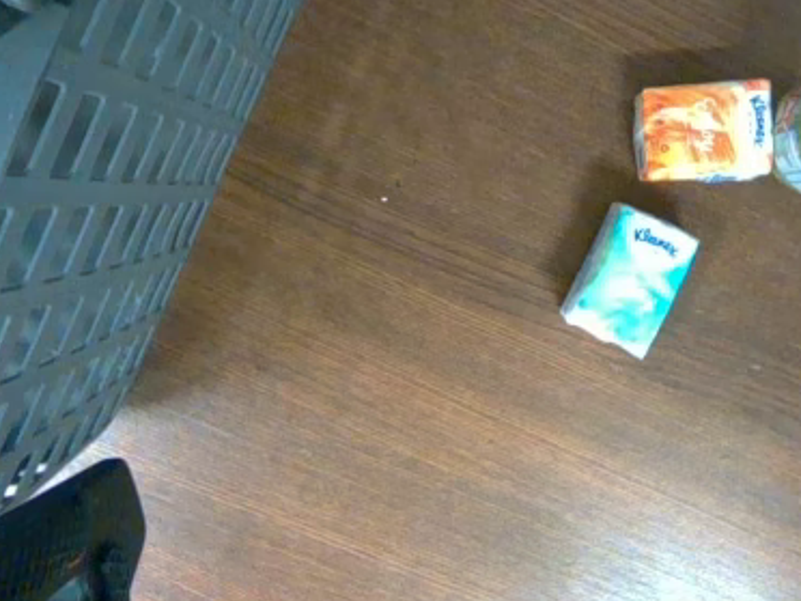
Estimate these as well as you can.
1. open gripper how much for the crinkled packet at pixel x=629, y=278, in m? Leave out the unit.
0.053
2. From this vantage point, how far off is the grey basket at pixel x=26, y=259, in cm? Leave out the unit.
21.1
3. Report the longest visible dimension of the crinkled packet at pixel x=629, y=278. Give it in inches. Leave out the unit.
3.0
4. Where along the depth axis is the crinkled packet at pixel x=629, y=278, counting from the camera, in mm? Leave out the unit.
391
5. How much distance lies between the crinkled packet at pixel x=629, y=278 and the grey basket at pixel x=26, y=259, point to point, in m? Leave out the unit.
0.283
